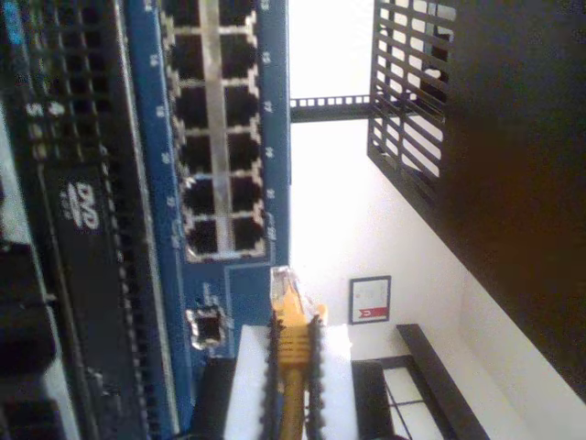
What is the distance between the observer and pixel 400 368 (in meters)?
4.672

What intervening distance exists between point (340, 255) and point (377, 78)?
3.783 meters

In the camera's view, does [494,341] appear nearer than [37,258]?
No

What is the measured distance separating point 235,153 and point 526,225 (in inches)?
8.38

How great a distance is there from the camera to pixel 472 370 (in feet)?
14.615

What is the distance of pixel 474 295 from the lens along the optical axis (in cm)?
452.8

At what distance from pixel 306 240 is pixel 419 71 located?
3.760 m

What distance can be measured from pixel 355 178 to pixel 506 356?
169.8 cm

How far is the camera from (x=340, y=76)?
281.3 centimetres

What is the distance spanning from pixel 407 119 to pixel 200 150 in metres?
0.364

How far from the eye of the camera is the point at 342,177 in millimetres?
3983

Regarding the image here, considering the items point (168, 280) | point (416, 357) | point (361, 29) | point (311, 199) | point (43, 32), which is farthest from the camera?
point (416, 357)

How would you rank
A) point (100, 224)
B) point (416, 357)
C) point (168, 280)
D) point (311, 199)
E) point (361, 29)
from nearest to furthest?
point (100, 224) → point (168, 280) → point (361, 29) → point (311, 199) → point (416, 357)

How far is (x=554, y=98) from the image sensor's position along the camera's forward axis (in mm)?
285

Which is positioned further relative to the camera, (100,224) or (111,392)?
(111,392)

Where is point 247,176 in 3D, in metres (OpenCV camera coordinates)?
(-0.016, -0.013, 0.175)

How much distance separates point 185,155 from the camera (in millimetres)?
168

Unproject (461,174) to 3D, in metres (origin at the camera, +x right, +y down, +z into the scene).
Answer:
(0.116, -0.031, 0.399)

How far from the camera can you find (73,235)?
0.160 m

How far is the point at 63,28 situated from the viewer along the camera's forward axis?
0.452 ft

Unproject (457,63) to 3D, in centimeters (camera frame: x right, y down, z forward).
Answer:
(11.0, -10.8, 39.3)

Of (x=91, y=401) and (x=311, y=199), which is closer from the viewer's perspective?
(x=91, y=401)

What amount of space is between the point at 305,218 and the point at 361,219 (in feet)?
1.422
